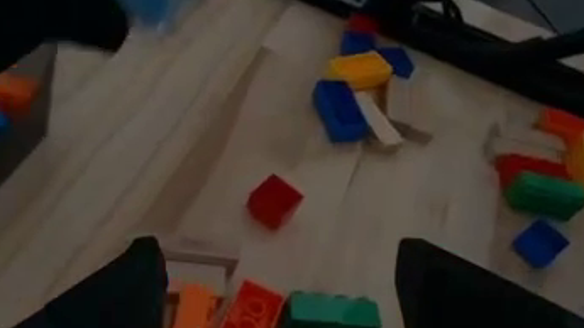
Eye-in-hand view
- Estimate depth: the lone small red cube brick at x=275, y=196. (Unit: centimetres) Round it.
- Roughly 43 cm.
- For this image, determine the depth of the point at x=281, y=122. (Unit: centimetres) Round it.
- Roughly 53 cm.
- the depth at the point at x=258, y=22 (centimetres)? Round it.
- Roughly 63 cm.
- Camera-wise, the point at x=198, y=318 or the point at x=153, y=318, which is closer?
- The point at x=153, y=318.
- whether the point at x=288, y=205 is farther from the viewer than the point at x=273, y=317
- Yes.
- distance camera the point at x=70, y=207
(Unit: centimetres) Round it.
- Roughly 40 cm.
- Calculate the distance from the point at x=153, y=318 to the point at x=281, y=122. (Unit: centimetres) Round it.
- Roughly 44 cm.
